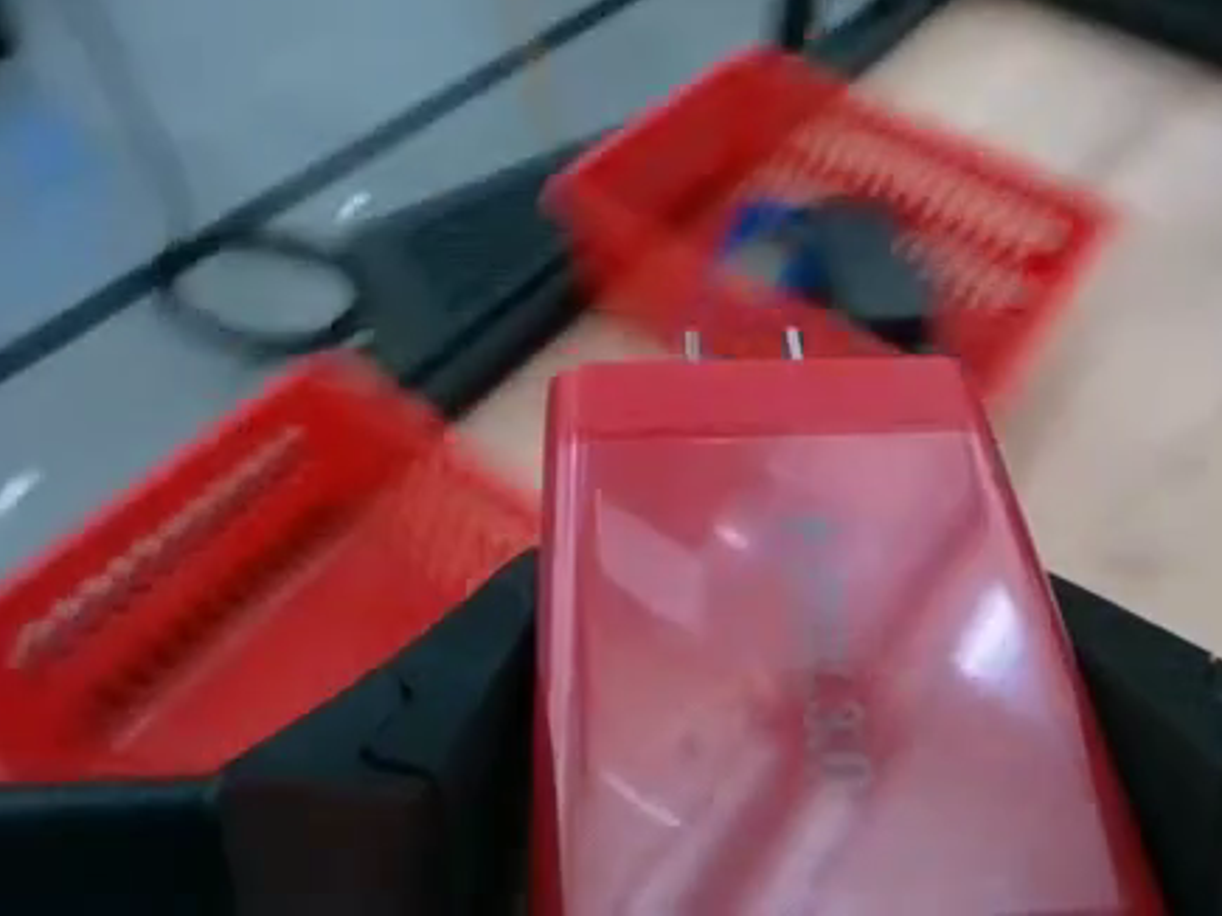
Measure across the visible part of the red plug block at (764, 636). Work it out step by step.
Physical size ≈ 4.6 cm
Opposite edges: (543, 636), (1066, 636)
Size in the image = 1066 - 543 = 523 px
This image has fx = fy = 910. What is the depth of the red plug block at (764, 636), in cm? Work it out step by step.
Distance = focal length * physical size / size in the image = 910 * 4.6 / 523 = 8.0 cm
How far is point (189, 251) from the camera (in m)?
1.560
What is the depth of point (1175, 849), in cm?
6.6
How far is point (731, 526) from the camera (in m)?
0.087
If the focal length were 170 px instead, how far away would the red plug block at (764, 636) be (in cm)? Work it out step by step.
Distance = focal length * physical size / size in the image = 170 * 4.6 / 523 = 1.5 cm
